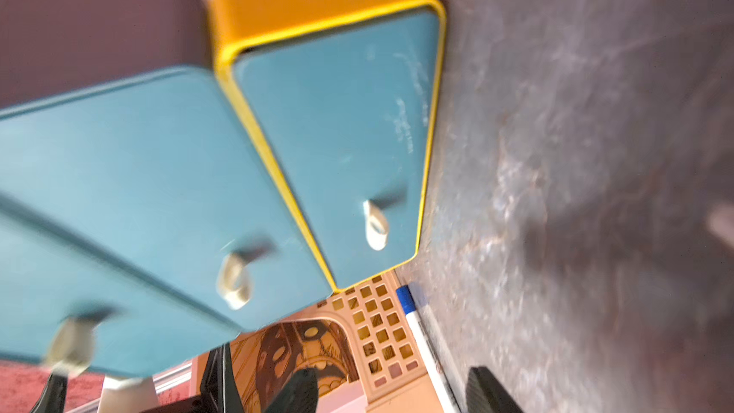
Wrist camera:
Would you say the marker is left or right of the gripper?

right

Test item: indicate whether the teal drawer at (131, 159) is located left or right of the gripper.

left

In this picture, how far from the camera is the marker in cm?

32.4 cm

In gripper-forward terms, how far away is the teal drawer at (131, 159) from the tips in cm?

2.6 cm

